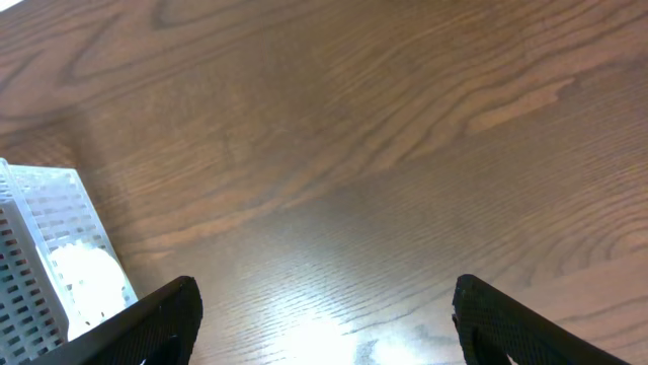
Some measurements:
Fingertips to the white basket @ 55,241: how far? 35.7 centimetres.
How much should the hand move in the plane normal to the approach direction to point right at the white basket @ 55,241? Left: 27.0 centimetres, then down: 12.1 centimetres.
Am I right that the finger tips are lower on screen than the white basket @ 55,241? Yes.
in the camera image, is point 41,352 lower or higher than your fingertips Lower.
